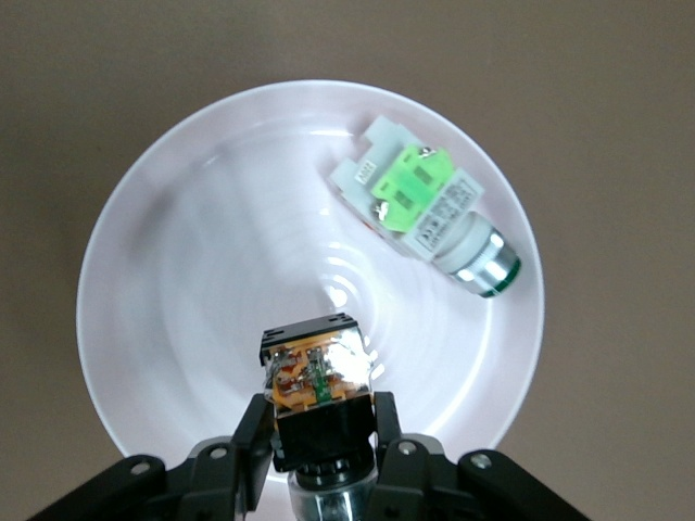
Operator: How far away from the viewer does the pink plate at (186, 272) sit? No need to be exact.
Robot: Close to 17 cm.
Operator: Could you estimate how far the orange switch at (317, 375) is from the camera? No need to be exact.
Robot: I'd estimate 14 cm.
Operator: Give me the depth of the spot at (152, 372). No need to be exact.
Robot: The depth is 17 cm.
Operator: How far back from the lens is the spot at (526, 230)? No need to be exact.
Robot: The spot at (526, 230) sits about 17 cm away.
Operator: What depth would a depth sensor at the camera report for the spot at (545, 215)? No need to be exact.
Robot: I'd say 20 cm.
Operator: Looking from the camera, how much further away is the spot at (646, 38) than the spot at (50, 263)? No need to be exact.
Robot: Approximately 4 cm.
